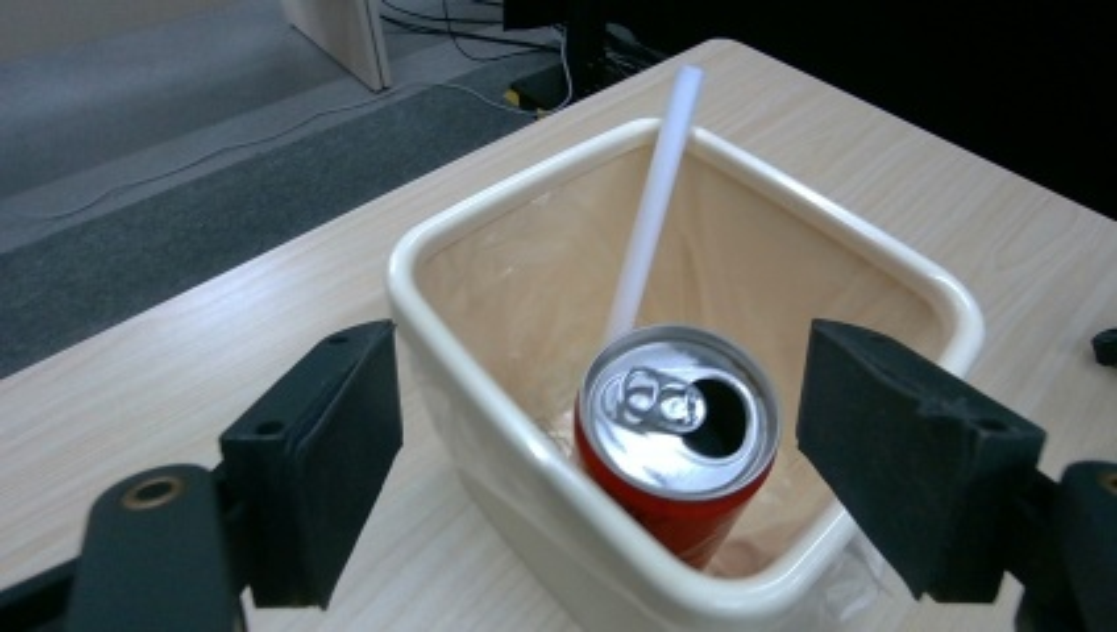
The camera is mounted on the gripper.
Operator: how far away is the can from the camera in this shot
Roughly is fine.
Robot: 152 mm.
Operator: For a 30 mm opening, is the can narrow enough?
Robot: Nope.
